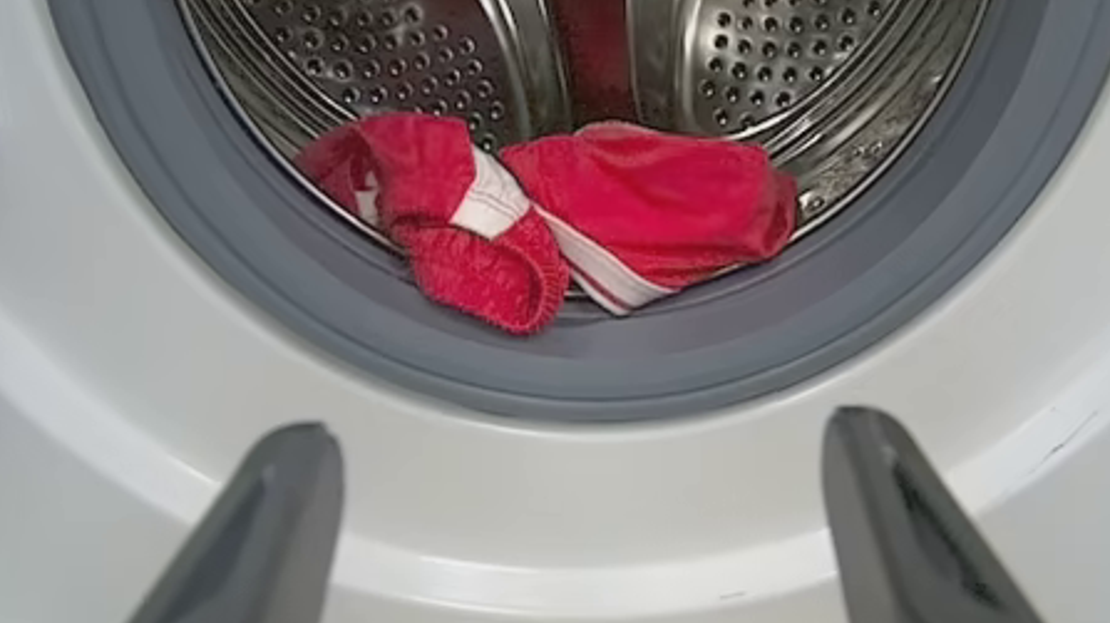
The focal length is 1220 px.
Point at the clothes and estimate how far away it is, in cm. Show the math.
Position in the image: (547, 209)
Edges: (361, 220), (788, 236)
Size in pixels = √((788 − 361)² + (236 − 220)²) = 427 px
Real size ≈ 16.4 cm
Distance = focal length × real size / size in pixels = 1220 × 16.4 / 427 = 46.9 cm
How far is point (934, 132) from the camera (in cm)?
41.6
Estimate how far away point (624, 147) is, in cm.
47.3
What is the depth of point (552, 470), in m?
0.44
